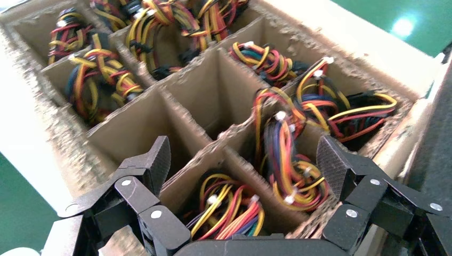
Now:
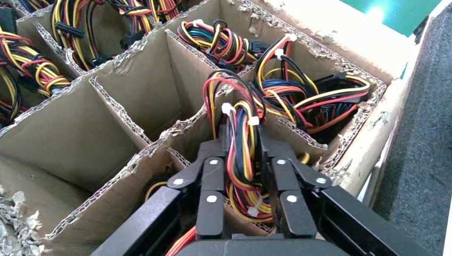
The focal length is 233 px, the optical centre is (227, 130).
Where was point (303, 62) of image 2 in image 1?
[335, 80]
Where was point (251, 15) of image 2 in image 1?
[291, 37]
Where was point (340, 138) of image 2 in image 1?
[368, 147]
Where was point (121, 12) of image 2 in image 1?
[184, 34]
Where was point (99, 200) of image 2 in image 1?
[174, 184]
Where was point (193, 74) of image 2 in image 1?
[239, 85]
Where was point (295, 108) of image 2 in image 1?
[329, 120]
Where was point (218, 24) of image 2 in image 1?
[268, 46]
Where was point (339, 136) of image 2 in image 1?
[367, 145]
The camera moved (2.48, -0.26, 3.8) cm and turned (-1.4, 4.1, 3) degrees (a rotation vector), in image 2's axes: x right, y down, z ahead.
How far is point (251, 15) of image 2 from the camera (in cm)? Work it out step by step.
Same point in image 1: (291, 37)
Lens distortion: small
Without the rotation = (291, 37) rotated by (1.4, -4.1, -3) degrees = (269, 29)
Disparity in x = 269 − 251 = 18 px
Pixels from centre = 269 − 227 = 42 px
Depth = (focal length × move right − pixels from centre × move ahead) / disparity = (233 × 2.48 − 42 × 3.8) / 18 = (577.84 − 159.6) / 18 = 418.24 / 18 = 23.2 cm
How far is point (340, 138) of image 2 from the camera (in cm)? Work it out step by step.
Same point in image 1: (368, 147)
Lens distortion: small
Without the rotation = (368, 147) rotated by (1.4, -4.1, -3) degrees = (347, 134)
Disparity in x = 347 − 340 = 7 px, too small to triangulate
Estimated depth ≈ 16.4 cm
